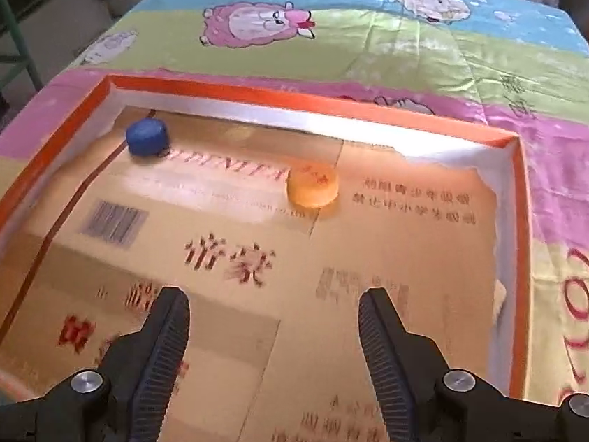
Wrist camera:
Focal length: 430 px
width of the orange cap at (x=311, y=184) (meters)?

0.03 meters.

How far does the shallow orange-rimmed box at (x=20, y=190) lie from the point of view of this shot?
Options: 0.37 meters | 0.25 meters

0.25 meters

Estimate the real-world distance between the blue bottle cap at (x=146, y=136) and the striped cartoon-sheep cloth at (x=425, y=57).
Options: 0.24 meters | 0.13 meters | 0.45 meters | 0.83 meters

0.24 meters

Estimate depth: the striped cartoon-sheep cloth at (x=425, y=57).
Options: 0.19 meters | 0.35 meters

0.35 meters

